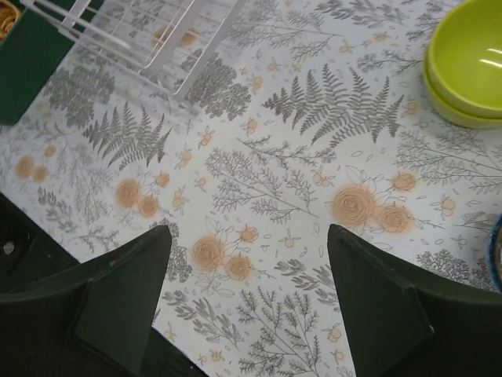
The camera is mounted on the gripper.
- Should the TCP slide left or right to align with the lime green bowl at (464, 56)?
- Right, I think.
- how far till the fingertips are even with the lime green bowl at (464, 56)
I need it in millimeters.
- Estimated 197 mm.
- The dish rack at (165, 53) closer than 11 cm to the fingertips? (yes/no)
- No
